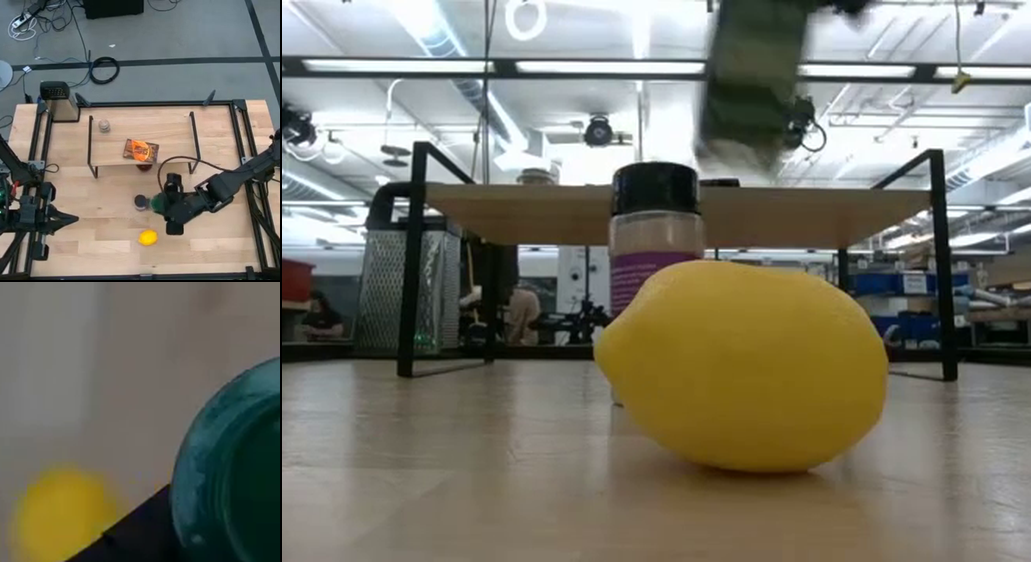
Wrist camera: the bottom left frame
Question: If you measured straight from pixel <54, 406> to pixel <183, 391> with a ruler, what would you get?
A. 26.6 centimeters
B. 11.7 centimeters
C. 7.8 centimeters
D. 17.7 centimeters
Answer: C

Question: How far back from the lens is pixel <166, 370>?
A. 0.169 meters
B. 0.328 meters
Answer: B

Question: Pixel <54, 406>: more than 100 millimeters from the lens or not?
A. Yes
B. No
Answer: A

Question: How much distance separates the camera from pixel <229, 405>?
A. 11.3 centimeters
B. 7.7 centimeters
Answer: B

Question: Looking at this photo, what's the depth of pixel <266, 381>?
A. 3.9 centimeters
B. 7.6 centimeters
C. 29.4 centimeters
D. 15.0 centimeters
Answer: B

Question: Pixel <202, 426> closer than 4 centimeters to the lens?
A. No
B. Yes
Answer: A

